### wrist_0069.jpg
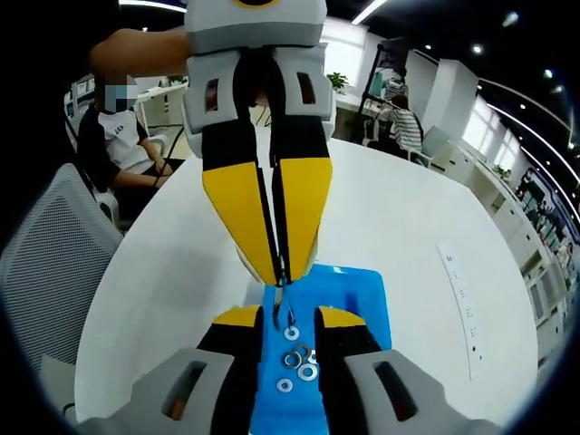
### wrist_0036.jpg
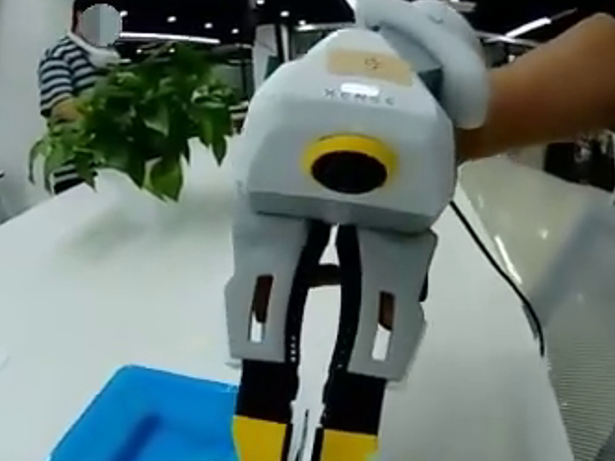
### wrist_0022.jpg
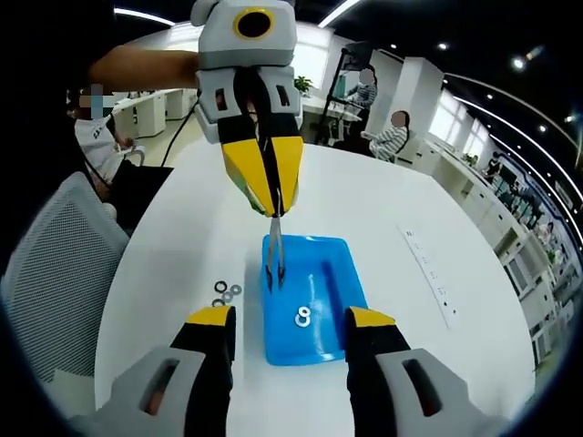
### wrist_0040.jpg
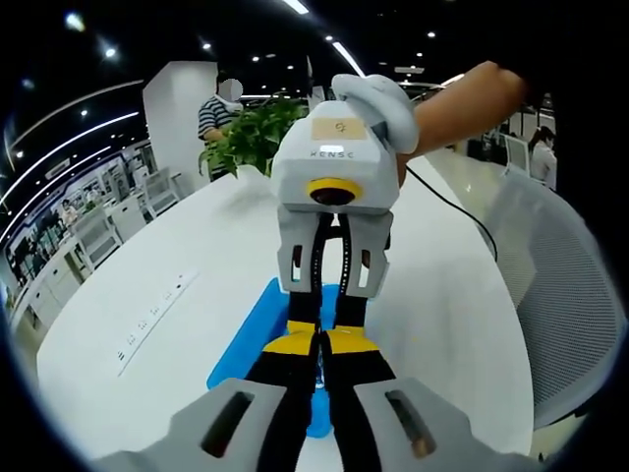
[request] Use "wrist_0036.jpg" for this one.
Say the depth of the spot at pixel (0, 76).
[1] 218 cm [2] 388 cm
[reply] [1]
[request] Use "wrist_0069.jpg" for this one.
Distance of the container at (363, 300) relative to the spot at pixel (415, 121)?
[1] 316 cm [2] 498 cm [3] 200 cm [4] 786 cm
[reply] [3]
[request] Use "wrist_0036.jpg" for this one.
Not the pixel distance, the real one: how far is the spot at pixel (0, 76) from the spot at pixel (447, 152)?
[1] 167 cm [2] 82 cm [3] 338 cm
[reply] [3]
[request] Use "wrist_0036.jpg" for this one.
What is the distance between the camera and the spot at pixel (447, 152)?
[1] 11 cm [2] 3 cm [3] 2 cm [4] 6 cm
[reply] [1]
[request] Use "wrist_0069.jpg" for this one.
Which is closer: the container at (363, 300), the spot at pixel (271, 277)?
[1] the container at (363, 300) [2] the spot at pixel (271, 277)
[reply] [2]
